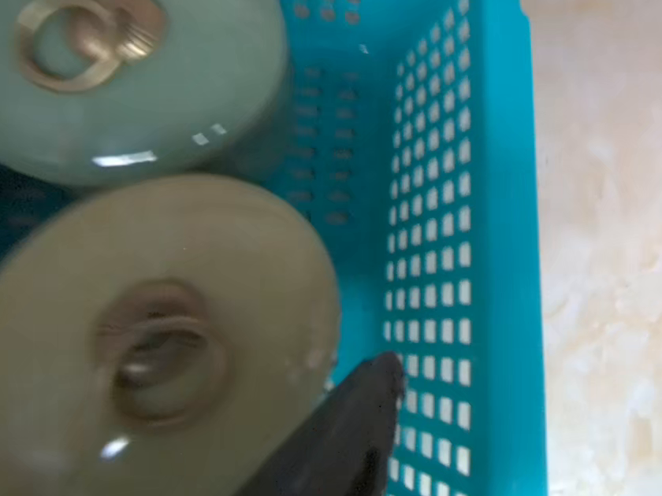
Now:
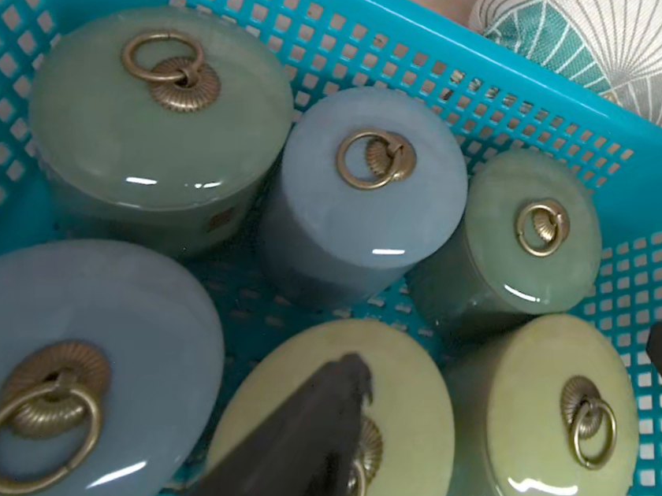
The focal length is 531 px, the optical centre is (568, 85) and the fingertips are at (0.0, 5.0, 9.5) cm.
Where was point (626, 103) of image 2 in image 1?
out of view
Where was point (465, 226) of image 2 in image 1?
out of view
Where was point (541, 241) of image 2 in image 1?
[81, 60]
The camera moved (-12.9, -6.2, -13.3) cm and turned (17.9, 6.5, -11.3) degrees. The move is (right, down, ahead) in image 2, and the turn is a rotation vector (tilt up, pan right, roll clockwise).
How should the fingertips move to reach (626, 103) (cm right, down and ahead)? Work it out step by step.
Same point in image 1: out of view, so can't triangulate
Estimated depth ≈ 34.0 cm
Right of the camera = (x - centre x) × depth / focal length = (626 - 568) × 34.0 / 531 = 3.7 cm
Down from the camera = (y - centre y) × depth / focal length = (103 - 85) × 34.0 / 531 = 1.2 cm
Offset = (right, down, depth) - fingertips = (3.7, 1.2, 34.0) - (0.0, 5.0, 9.5) = (3.7, -3.8, 24.5) cm
Is that point where the fingertips would close? no
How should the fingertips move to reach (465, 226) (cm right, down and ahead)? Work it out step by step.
Same point in image 1: out of view, so can't triangulate
Estimated depth ≈ 24.8 cm
Right of the camera ≈ -4.8 cm
Down from the camera ≈ 6.2 cm
Offset = (right, down, depth) - fingertips = (-4.8, 6.2, 24.8) - (0.0, 5.0, 9.5) = (-4.8, 1.2, 15.3) cm
Is that point where the fingertips would close? no
